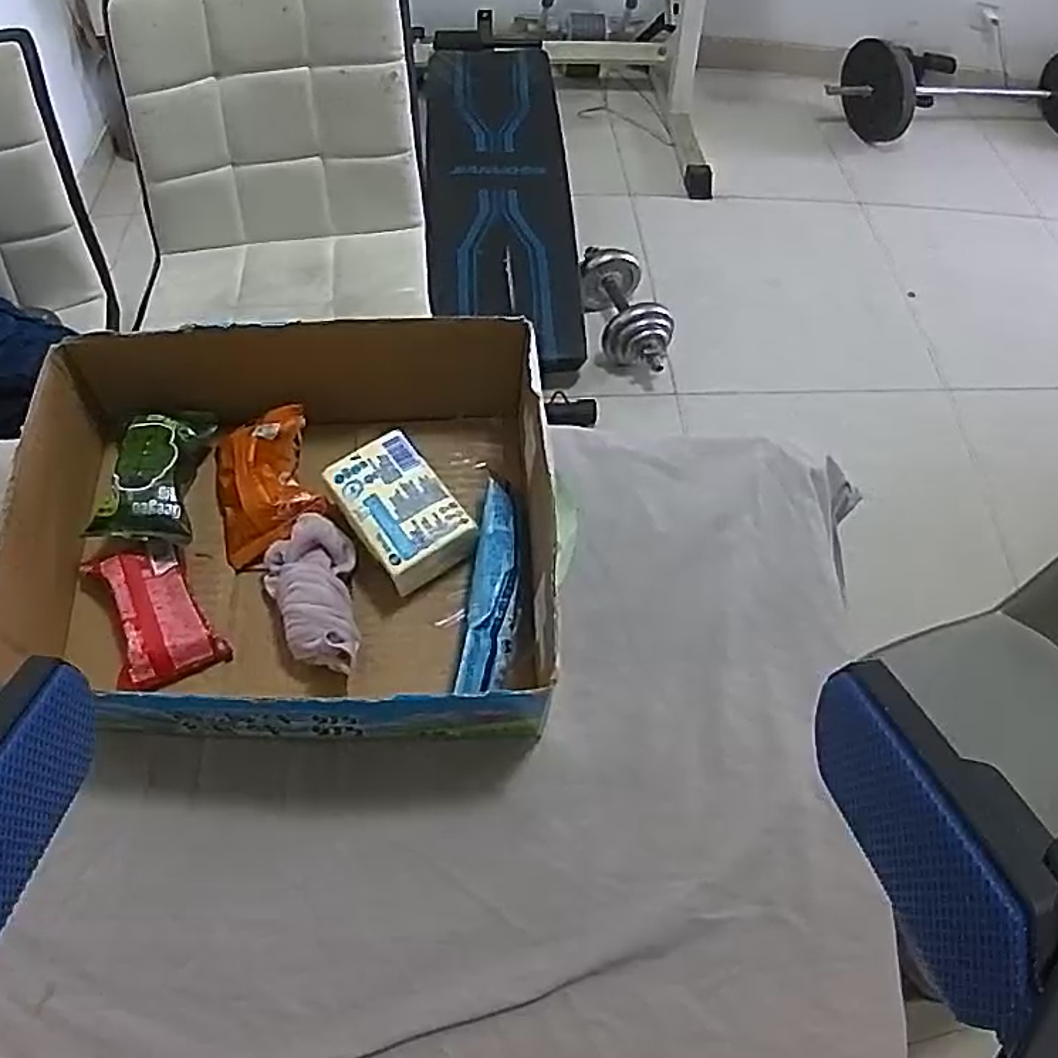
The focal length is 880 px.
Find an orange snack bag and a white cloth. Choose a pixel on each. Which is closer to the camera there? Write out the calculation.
Orange snack bag: at (257, 459), depth ~ 59.3 cm
White cloth: at (470, 1017), depth ~ 41.3 cm
Compare the depths: 41.3 < 59.3
Answer: white cloth
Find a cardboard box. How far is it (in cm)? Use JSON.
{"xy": [455, 382], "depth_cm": 62.1}
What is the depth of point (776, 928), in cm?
43.6
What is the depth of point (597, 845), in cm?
47.5
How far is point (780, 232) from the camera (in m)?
1.873
